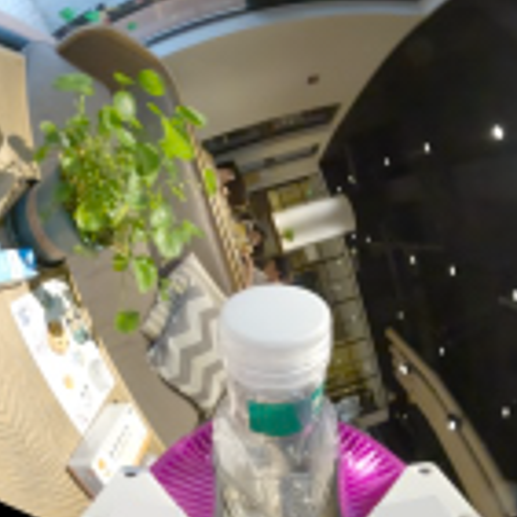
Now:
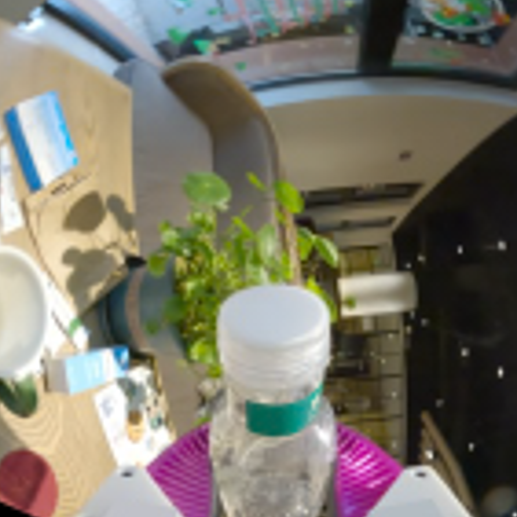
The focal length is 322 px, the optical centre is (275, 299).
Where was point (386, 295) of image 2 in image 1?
[324, 221]
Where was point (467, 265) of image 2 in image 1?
[398, 178]
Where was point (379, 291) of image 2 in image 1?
[316, 219]
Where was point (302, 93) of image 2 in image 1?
[195, 37]
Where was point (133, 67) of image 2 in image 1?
[30, 50]
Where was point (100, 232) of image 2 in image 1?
[1, 156]
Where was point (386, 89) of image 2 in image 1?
[278, 17]
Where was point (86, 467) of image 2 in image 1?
[9, 377]
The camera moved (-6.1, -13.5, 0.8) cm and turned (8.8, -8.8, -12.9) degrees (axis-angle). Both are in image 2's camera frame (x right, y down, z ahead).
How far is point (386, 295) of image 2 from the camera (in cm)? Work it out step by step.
Match in image 1: (324, 221)
Lens distortion: small
With the camera's turn undone = (324, 221) rotated by (-8.8, 8.8, 12.9) degrees = (385, 288)
Shift in y = 288 − 295 = -7 px, too small to triangulate
Estimated depth ≈ 511.2 cm
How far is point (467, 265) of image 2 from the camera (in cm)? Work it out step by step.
Match in image 1: (398, 178)
Lens distortion: too large to triangulate
Estimated depth ≈ 368.9 cm
